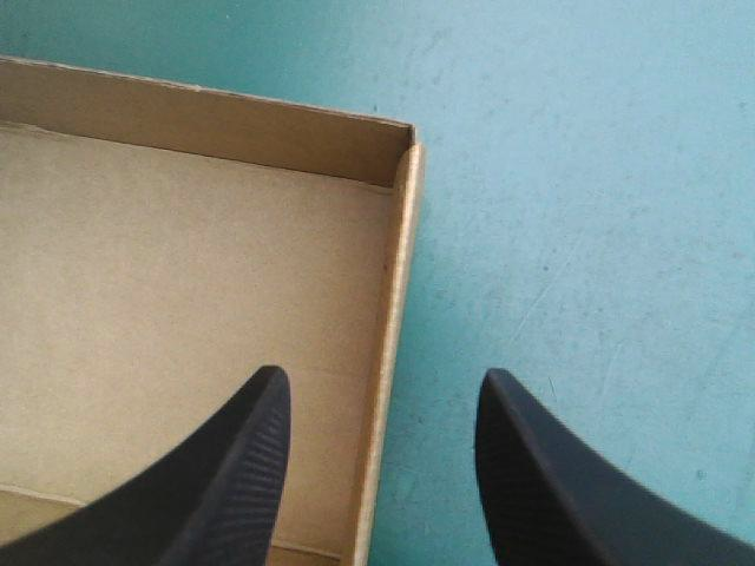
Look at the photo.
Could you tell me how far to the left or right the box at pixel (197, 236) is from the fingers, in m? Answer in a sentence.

The lateral shift required before the jaws line up with the box at pixel (197, 236) is 0.087 m to the left.

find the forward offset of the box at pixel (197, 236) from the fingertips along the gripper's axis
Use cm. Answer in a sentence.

Moving straight along its axis, the tool tip reaches the level of the box at pixel (197, 236) after 15.9 cm.

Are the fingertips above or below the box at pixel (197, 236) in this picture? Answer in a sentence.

In the picture, the fingertips are below the box at pixel (197, 236).

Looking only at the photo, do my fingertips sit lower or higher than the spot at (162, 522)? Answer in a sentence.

The fingertips are higher in the photo.

